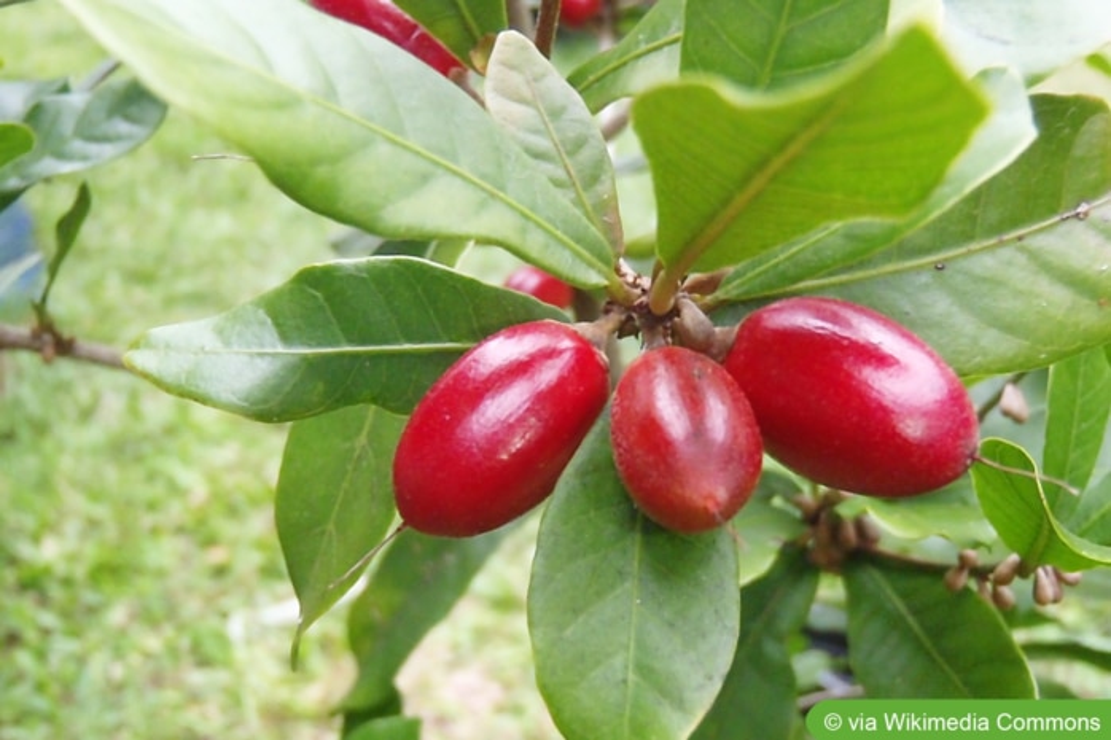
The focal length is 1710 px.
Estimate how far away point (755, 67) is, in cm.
15.3
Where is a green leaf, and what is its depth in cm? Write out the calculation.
Position in the image: (331, 339)
Edges: (140, 374), (564, 314)
Size in pixels = √((564 - 140)² + (374 - 314)²) = 428 px
True size ≈ 4.1 cm
Depth = focal length × true size / size in pixels = 1710 × 4.1 / 428 = 16.4 cm
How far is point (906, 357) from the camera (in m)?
0.150
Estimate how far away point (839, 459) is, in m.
0.151
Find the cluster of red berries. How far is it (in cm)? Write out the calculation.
Position in the image: (685, 417)
Edges: (398, 446), (966, 393)
Size in pixels = √((966 - 398)² + (446 - 393)²) = 570 px
True size ≈ 5.1 cm
Depth = focal length × true size / size in pixels = 1710 × 5.1 / 570 = 15.3 cm
